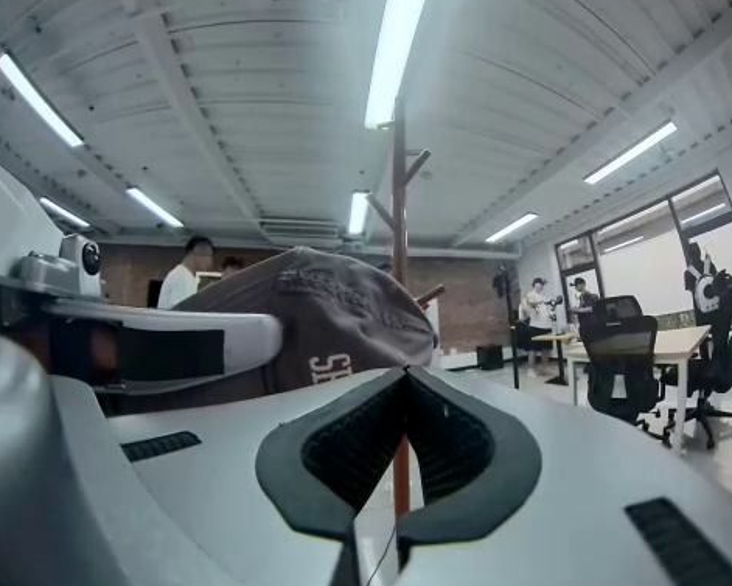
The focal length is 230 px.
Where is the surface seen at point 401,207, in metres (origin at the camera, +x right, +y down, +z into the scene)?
(0.072, -0.177, 0.458)

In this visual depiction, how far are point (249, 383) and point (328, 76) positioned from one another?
6.769 ft

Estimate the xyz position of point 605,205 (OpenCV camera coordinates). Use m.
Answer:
(3.798, -1.278, 2.400)

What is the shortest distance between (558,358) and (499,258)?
2.373 m

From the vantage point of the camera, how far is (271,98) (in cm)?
153.1

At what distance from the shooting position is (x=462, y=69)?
1.127 meters

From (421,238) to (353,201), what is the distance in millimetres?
2316

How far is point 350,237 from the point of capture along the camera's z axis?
4.082 m

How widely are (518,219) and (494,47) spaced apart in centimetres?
253.1

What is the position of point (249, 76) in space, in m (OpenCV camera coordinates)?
(-0.988, -1.606, 1.305)

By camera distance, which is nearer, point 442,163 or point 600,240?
point 442,163

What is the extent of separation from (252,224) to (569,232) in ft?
18.650

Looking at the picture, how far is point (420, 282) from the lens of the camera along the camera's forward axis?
4634 millimetres

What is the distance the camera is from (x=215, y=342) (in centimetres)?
9.9

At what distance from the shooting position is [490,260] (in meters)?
4.432

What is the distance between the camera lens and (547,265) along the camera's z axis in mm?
3667

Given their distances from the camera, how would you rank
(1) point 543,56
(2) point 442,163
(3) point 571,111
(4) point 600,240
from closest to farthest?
1. (1) point 543,56
2. (3) point 571,111
3. (2) point 442,163
4. (4) point 600,240

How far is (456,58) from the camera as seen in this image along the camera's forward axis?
105.0 centimetres

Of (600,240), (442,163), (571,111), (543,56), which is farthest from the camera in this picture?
(600,240)

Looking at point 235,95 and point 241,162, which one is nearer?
point 235,95

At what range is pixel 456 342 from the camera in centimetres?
433.1

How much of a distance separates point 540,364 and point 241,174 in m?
5.111
